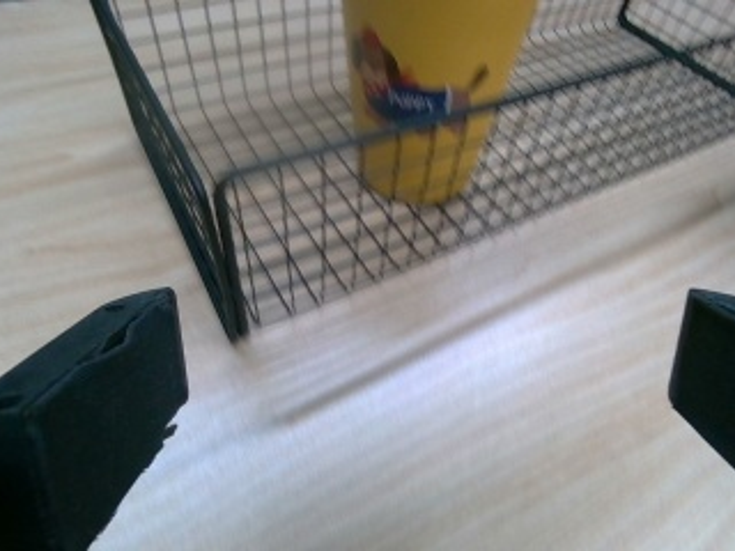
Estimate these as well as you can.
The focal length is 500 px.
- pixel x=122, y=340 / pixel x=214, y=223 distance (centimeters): 7.1
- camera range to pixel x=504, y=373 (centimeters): 19.0
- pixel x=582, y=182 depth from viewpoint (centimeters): 26.2
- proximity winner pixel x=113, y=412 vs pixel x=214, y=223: pixel x=113, y=412
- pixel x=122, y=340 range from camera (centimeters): 7.0
